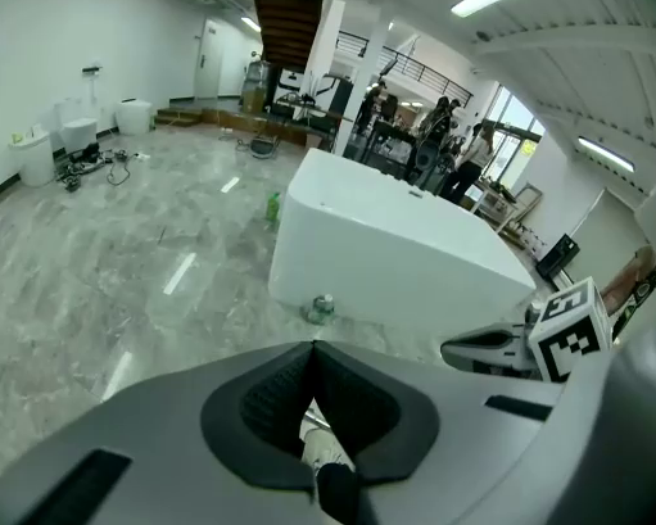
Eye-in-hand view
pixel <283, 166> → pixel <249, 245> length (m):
1.6
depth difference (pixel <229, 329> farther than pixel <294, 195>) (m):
0.2
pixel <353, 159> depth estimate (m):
3.5
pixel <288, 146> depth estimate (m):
3.0
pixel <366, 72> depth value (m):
2.4
